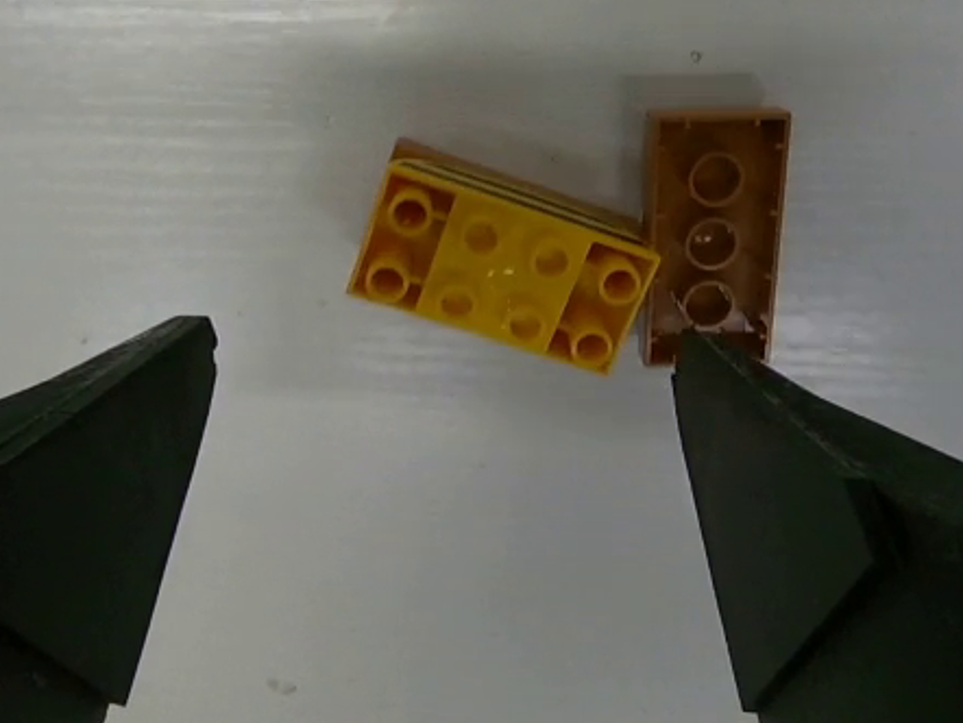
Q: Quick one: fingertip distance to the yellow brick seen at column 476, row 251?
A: 41 millimeters
